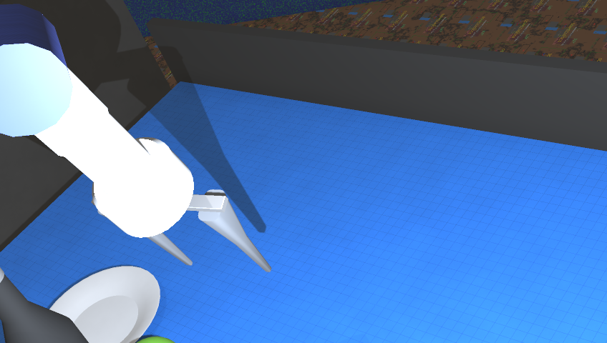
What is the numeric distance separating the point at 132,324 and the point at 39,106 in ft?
2.34

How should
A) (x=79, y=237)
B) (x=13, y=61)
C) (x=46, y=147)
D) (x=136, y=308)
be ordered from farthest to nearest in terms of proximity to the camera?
(x=46, y=147)
(x=79, y=237)
(x=136, y=308)
(x=13, y=61)

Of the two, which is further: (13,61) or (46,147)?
(46,147)

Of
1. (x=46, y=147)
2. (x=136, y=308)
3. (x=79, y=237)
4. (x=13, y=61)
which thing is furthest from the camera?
(x=46, y=147)

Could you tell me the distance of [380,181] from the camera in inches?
49.84

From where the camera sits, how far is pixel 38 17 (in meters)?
0.58

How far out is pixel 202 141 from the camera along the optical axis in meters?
1.50

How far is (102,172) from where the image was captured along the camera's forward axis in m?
0.63

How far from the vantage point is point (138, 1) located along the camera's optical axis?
3693mm

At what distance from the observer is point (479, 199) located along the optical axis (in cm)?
116.9

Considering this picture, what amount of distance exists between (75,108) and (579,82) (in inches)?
27.76

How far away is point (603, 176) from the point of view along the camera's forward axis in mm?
1124

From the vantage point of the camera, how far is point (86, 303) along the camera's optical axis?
1280 mm

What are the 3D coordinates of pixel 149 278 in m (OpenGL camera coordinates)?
(-0.209, -0.145, -1.253)

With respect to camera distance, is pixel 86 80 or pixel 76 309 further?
pixel 86 80

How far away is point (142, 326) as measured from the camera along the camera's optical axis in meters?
1.19

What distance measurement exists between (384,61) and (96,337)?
1.777 ft

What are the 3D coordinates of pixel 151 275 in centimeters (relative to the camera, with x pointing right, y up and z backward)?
(-20.6, -14.1, -125.4)

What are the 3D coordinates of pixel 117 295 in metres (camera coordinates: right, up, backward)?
(-0.255, -0.171, -1.273)

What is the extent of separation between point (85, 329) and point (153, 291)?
108 millimetres

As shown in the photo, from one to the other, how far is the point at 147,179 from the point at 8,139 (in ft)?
3.09

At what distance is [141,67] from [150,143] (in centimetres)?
105.0
